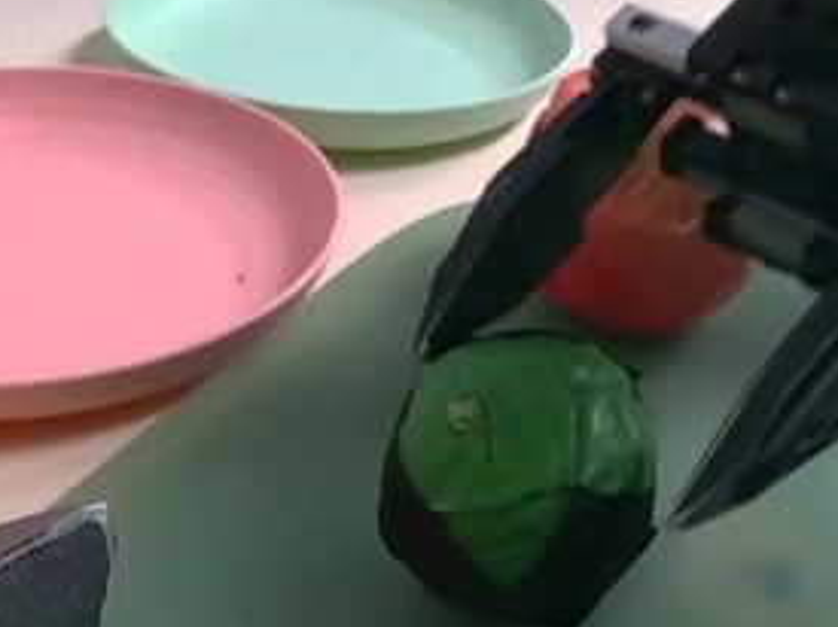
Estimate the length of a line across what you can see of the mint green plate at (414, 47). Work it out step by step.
Physical size ~ 18.1 cm
Edge pixels: (123, 47), (571, 47)
Apparent size = 571 - 123 = 448 px
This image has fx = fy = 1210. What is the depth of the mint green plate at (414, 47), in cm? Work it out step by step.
Depth = focal length * physical size / apparent size = 1210 * 18.1 / 448 = 48.9 cm
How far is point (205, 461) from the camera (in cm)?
29.7
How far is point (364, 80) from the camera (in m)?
0.49
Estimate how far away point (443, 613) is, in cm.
26.2
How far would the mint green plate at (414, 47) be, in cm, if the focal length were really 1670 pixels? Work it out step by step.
Depth = focal length * physical size / apparent size = 1670 * 18.1 / 448 = 67.5 cm
